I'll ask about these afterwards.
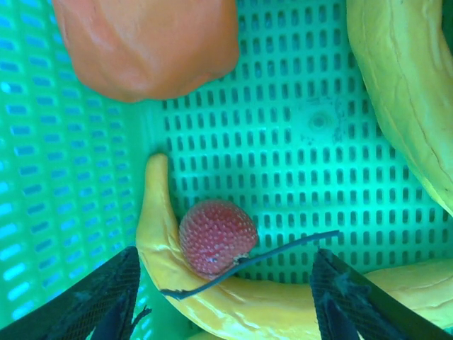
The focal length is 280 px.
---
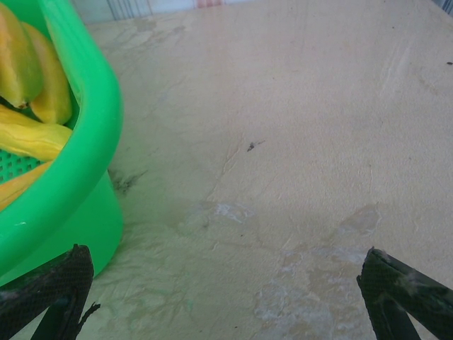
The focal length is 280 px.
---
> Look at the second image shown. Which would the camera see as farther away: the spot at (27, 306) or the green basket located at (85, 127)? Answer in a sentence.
Of the two, the spot at (27, 306) and the green basket located at (85, 127), the farther is the green basket located at (85, 127).
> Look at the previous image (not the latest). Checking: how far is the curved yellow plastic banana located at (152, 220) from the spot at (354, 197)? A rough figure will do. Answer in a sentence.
Taking depth into account, the curved yellow plastic banana located at (152, 220) and the spot at (354, 197) are 4 in apart.
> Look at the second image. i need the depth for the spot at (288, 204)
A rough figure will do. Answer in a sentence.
The spot at (288, 204) appears at a camera distance of 7 in.
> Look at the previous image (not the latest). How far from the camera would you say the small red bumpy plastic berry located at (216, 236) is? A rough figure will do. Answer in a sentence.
Relative to the camera, the small red bumpy plastic berry located at (216, 236) sits at a depth of 5 in.
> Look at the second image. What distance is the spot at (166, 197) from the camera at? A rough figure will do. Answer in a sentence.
From where the picture was taken, the spot at (166, 197) is about 7 in away.
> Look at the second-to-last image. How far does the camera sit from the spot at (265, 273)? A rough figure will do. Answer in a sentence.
The photo places the spot at (265, 273) at a depth of 6 in.
